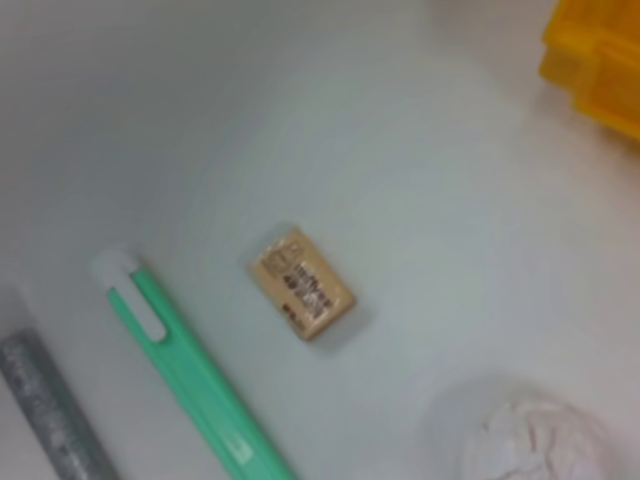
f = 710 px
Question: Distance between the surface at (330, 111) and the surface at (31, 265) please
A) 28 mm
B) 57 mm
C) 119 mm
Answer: C)

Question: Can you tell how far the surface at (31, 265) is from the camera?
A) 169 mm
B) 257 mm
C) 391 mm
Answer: B)

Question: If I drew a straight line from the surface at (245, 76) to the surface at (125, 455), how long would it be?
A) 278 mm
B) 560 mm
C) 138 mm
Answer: C)

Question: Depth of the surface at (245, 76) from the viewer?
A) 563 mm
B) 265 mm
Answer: B)

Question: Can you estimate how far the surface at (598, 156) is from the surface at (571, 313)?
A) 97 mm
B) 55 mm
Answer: B)

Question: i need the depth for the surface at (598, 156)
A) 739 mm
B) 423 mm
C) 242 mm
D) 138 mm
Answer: C)

